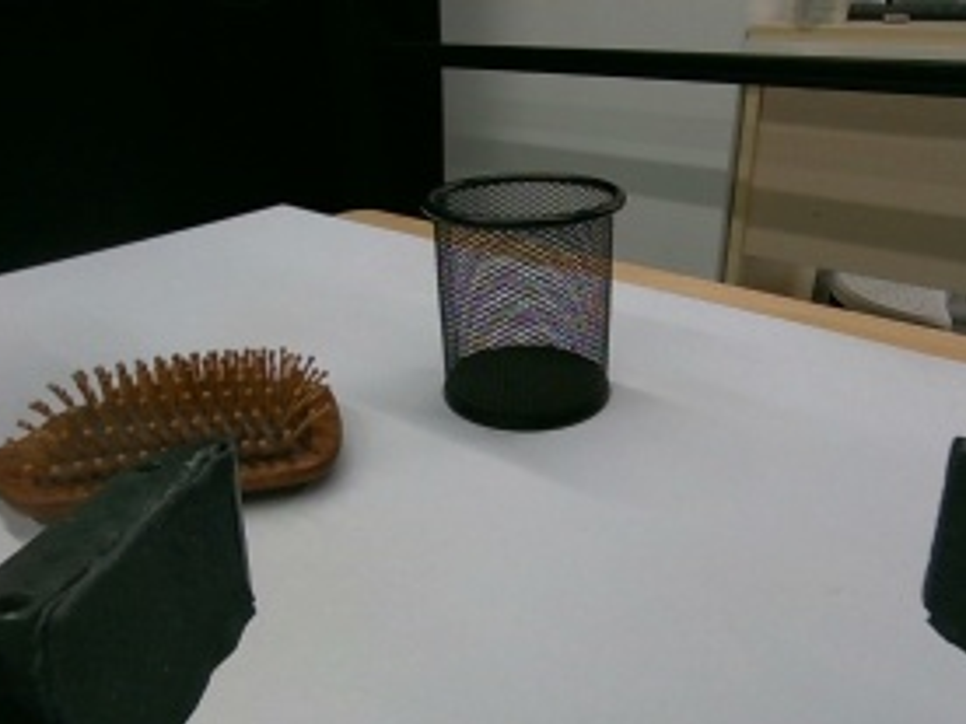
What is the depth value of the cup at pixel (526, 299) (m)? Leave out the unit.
0.321
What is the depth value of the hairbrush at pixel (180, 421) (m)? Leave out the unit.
0.320
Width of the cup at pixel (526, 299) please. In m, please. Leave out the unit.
0.077
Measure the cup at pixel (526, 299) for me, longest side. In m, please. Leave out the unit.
0.126
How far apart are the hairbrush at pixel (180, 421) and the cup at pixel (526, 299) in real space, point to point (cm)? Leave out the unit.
15.5
